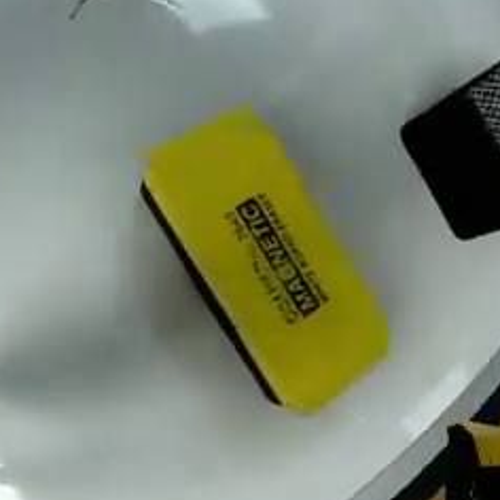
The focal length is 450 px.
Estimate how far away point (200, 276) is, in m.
0.169
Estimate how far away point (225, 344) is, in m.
0.169
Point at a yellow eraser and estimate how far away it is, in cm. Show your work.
Location: (234, 206)
Edges: (190, 134), (344, 388)
Apparent size = √((344 − 190)² + (388 − 134)²) = 297 px
Actual size ≈ 10.7 cm
Depth = focal length × actual size / apparent size = 450 × 10.7 / 297 = 16.2 cm
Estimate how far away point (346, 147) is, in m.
0.203
